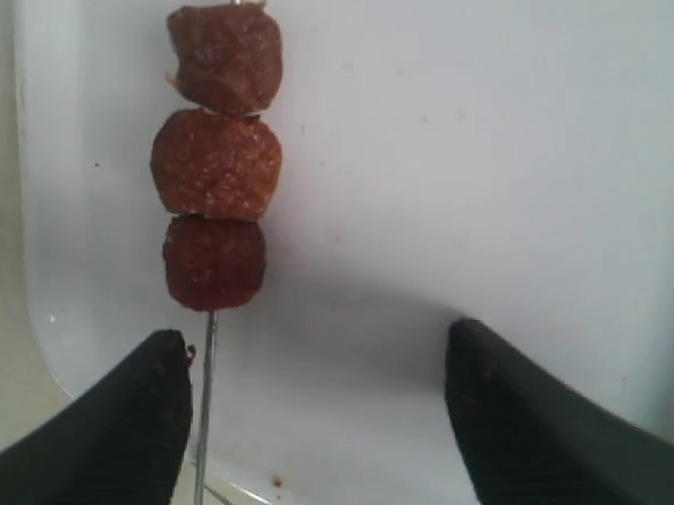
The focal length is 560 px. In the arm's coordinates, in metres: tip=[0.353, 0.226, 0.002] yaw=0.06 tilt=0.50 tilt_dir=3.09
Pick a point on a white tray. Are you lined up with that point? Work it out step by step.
White tray: pixel (471, 114)
Where the gripper would land: (350, 330)
Error right in the picture ≈ 0.022 m
Error up in the picture ≈ 0.054 m
Picture right, in the arm's axes = (cos(yaw), sin(yaw)) = (cos(0.06), sin(0.06)) = (0.998, 0.060)
Picture up, in the arm's axes = (-sin(yaw), cos(yaw)) = (-0.060, 0.998)
Move = error right × picture right + error up × picture up = 0.022 × (0.998, 0.060) + 0.054 × (-0.060, 0.998) = (0.019, 0.055) m
Goal = tip + move = (0.353, 0.226) + (0.019, 0.055) = (0.372, 0.281) m
Distance to move = √(0.019² + 0.055²) = 0.058 m
Lined up (within 0.02 m)? 0.058 ≥ 0.02, so no
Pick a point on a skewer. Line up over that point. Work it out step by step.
Skewer: pixel (209, 358)
Where the gripper would land: (350, 330)
Error right in the picture ≈ -0.041 m
Error up in the picture ≈ -0.020 m
Picture right, in the arm's axes = (cos(yaw), sin(yaw)) = (cos(0.06), sin(0.06)) = (0.998, 0.060)
Picture up, in the arm's axes = (-sin(yaw), cos(yaw)) = (-0.060, 0.998)
Move = error right × picture right + error up × picture up = -0.041 × (0.998, 0.060) + (-0.020) × (-0.060, 0.998) = (-0.040, -0.022) m
Goal = tip + move = (0.353, 0.226) + (-0.040, -0.022) = (0.313, 0.204) m
Distance to move = √((-0.040)² + (-0.022)²) = 0.046 m
Already lined up (within 0.02 m)? 0.046 ≥ 0.02, so no
